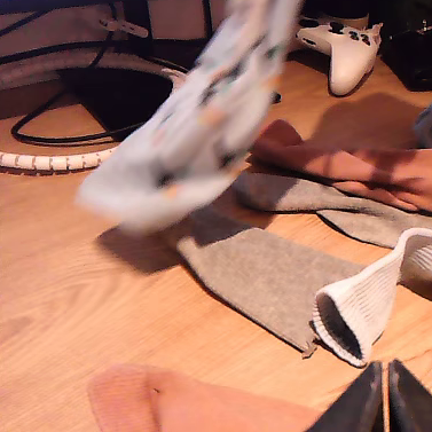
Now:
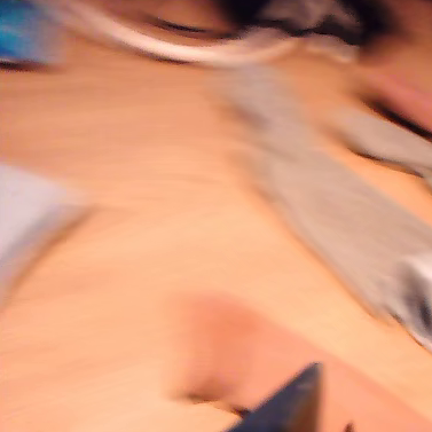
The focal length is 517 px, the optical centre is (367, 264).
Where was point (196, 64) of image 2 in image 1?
[89, 171]
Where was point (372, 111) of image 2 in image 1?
[266, 172]
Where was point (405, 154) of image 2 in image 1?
[301, 200]
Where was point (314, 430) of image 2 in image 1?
on the gripper
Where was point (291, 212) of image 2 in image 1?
[207, 276]
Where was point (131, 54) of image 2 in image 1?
[24, 177]
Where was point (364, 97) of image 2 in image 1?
[255, 162]
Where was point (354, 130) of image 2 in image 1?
[250, 191]
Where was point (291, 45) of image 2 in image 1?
hidden
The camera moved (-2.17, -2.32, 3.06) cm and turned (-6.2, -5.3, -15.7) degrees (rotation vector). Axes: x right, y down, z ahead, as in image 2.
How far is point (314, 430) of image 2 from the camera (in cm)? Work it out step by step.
In image 1: it moves with the camera, so can't triangulate
Estimated depth ≈ 12.3 cm
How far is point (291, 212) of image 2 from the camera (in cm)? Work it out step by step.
In image 1: (207, 276)
Lens distortion: small
Without the rotation = (207, 276) rotated by (6.2, 5.3, 15.7) degrees = (267, 184)
Disparity in y = 184 − 212 = -28 px
Pixels from centre = 184 − 264 = -80 px
Depth = (focal length × move down − pixels from centre × move ahead) / disparity = (517 × (-2.32) − (-80) × 3.06) / (-28) = (-1199.44 − (-244.8)) / (-28) = -954.64 / (-28) = 34.1 cm
